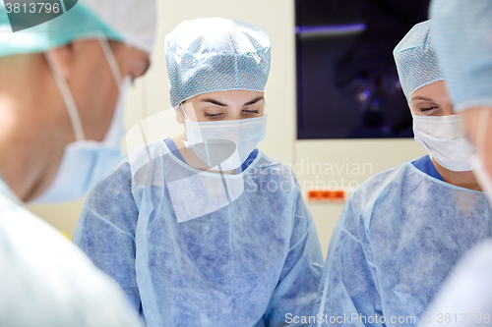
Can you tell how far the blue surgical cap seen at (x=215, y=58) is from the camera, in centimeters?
Depth: 94 cm.

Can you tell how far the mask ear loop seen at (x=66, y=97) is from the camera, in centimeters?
Depth: 59 cm.

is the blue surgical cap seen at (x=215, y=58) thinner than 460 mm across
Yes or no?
Yes

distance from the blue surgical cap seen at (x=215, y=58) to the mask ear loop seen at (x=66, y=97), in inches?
Around 16 in, point to point.

